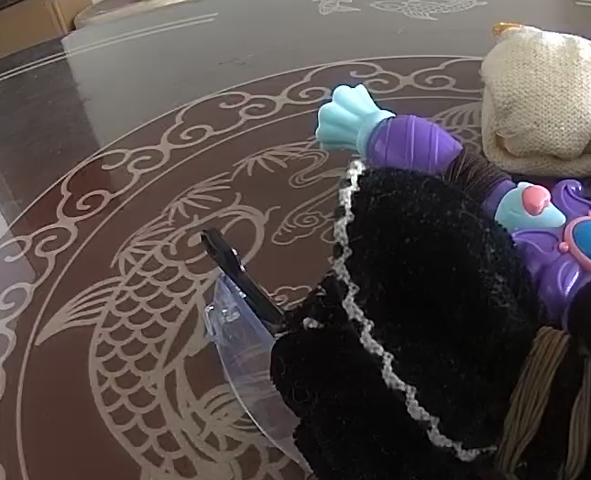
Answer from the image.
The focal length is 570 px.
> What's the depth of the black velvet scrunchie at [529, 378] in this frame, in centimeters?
The camera is 8.1 cm from the black velvet scrunchie at [529, 378].
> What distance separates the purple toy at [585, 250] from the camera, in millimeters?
Close to 129 mm.
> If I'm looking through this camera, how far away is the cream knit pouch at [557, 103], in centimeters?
Around 16.6 cm.
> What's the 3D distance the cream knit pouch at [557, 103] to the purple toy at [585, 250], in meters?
0.061 m or so.
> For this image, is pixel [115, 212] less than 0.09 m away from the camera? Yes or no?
no
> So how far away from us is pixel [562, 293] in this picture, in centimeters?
The depth is 12.4 cm.
